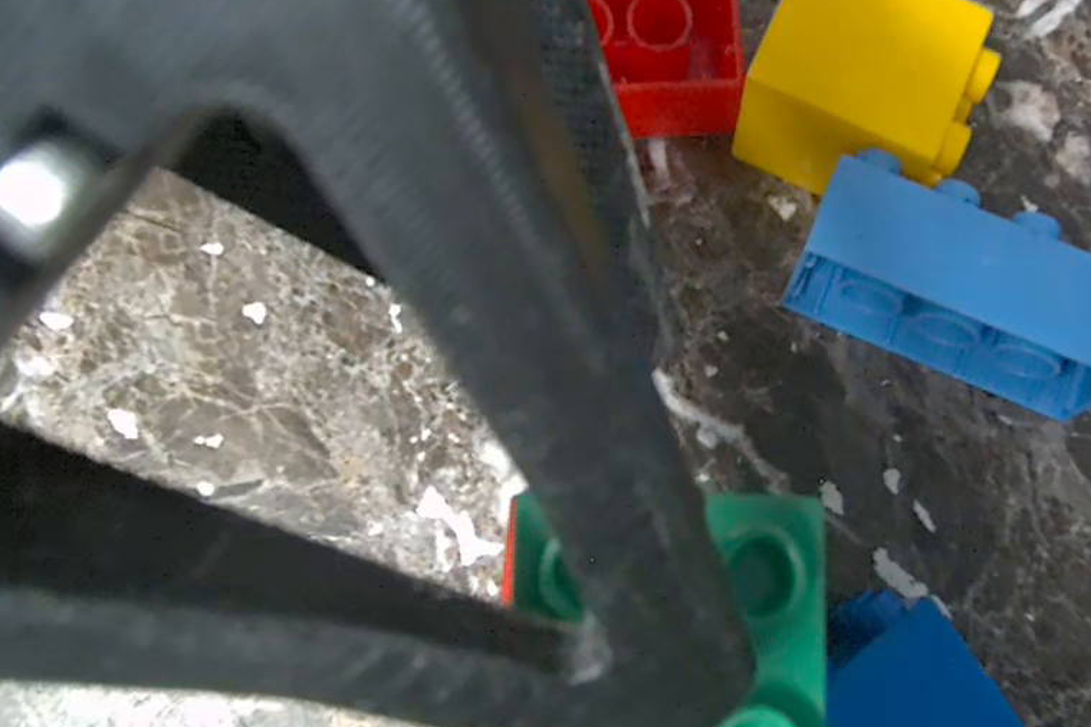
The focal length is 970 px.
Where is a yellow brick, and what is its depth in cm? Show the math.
Position in the image: (871, 72)
Endpoints: (762, 39), (969, 130)
Apparent span = √((969 − 762)² + (130 − 39)²) = 226 px
Real span ≈ 4.3 cm
Depth = focal length × real span ÷ apparent span = 970 × 4.3 ÷ 226 = 18.5 cm
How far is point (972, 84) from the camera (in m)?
0.187
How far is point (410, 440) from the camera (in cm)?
20.0
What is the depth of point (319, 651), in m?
0.071
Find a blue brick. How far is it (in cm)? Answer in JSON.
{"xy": [947, 280], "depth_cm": 17.5}
